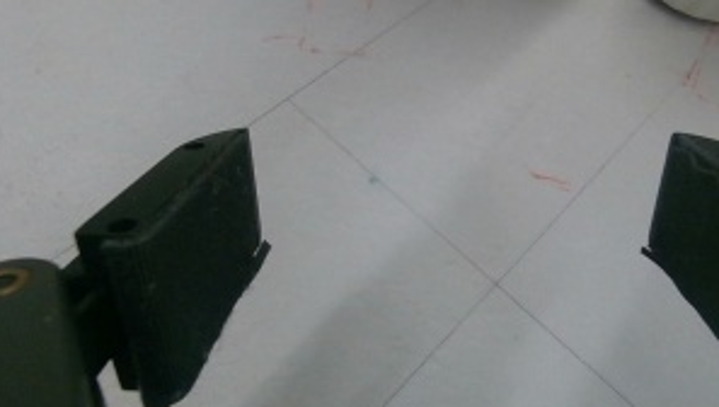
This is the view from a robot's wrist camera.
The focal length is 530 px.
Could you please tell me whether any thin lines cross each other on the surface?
Yes, they do.

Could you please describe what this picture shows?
Two dark gripper fingers are held open above a pale surface marked with thin straight lines and a few reddish scribbles, with part of a rounded object at the top right corner.

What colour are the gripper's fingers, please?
Black

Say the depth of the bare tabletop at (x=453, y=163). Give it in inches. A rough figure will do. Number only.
7

